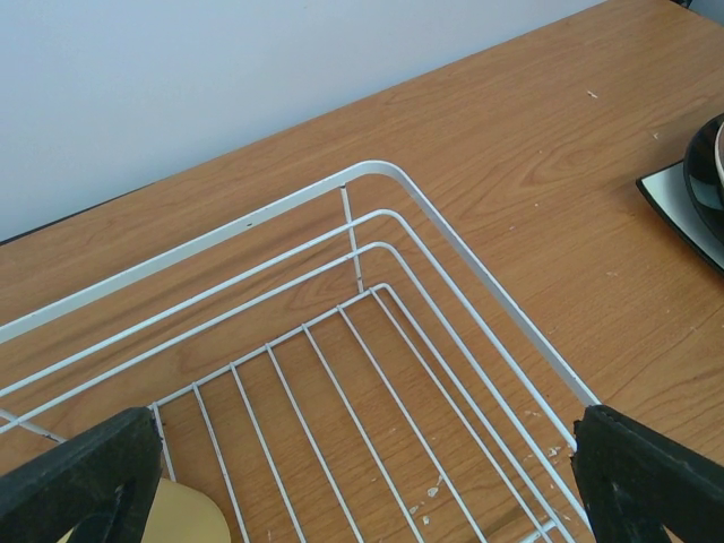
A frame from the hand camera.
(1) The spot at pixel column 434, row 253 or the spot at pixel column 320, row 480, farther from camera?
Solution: the spot at pixel column 434, row 253
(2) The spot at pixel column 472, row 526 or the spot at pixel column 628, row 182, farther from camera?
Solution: the spot at pixel column 628, row 182
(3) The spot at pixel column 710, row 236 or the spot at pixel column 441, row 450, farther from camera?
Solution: the spot at pixel column 710, row 236
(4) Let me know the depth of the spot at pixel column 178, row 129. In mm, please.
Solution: 428 millimetres
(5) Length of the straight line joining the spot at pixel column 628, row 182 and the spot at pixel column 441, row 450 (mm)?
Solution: 295 millimetres
